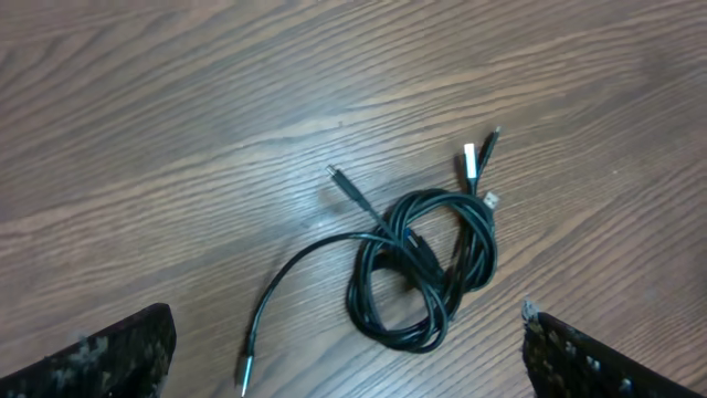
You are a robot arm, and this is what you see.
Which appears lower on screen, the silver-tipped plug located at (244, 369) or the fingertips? the silver-tipped plug located at (244, 369)
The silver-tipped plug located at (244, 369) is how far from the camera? 25.8 cm
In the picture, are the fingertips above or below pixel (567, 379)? above
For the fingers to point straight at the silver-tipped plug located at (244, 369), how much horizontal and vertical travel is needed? left: 7.9 cm, down: 15.2 cm
